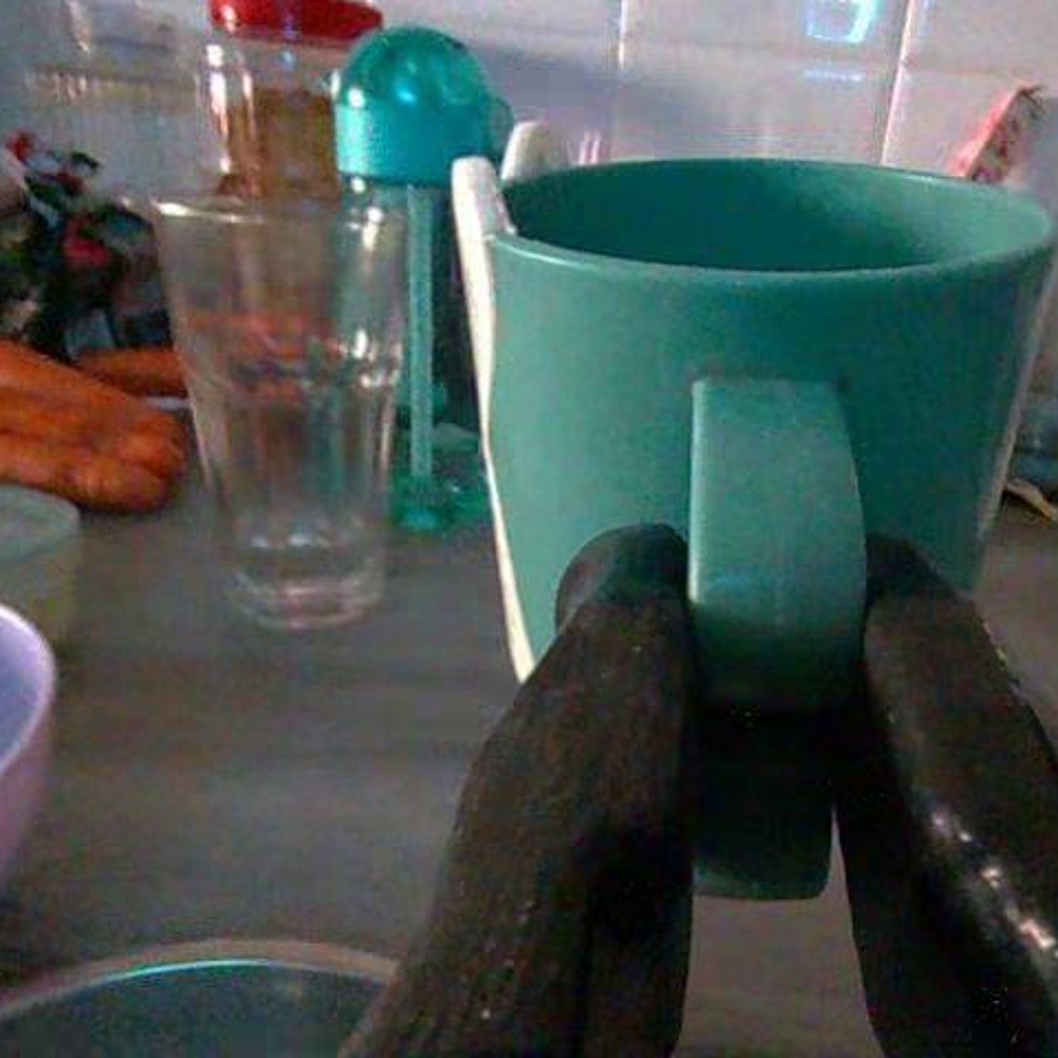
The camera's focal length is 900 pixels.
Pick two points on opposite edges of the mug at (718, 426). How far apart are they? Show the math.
Physical size ≈ 7.3 cm
Endpoints: (481, 398), (1006, 460)
Size in pixels = √((1006 - 481)² + (460 - 398)²) = 529 px
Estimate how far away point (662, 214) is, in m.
0.179
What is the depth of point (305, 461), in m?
0.315
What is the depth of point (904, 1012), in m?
0.065
